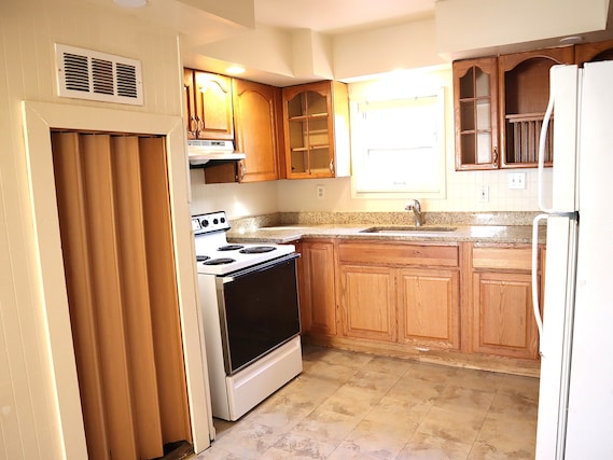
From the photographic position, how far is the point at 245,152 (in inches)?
149

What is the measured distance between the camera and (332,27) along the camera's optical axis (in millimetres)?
3770

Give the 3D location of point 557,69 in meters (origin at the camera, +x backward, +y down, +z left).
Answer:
(-1.91, -0.62, -0.97)

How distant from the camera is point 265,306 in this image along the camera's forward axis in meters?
3.08

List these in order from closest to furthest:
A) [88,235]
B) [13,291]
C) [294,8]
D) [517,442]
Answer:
1. [13,291]
2. [88,235]
3. [517,442]
4. [294,8]

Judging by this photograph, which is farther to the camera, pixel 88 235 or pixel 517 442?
pixel 517 442

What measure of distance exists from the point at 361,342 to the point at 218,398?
1.34 m

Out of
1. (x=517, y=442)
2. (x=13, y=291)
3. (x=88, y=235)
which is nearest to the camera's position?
(x=13, y=291)

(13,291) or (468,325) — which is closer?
(13,291)

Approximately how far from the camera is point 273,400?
3.09 m

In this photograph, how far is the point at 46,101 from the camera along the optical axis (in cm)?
186

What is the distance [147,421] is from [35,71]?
1.63 meters

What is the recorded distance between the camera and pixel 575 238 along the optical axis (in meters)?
1.95

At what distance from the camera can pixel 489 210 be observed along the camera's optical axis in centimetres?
384

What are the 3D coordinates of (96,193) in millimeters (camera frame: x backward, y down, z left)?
(-2134, -157, 901)

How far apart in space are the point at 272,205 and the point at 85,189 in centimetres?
265

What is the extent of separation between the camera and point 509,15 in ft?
10.2

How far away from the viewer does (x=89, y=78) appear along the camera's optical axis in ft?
6.60

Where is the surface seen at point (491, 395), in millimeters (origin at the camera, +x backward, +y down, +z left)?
(-3021, 1014, -1132)

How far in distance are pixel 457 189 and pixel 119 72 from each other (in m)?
2.74

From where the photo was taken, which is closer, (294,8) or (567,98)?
(567,98)

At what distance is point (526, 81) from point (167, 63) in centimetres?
256

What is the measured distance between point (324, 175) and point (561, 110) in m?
2.38
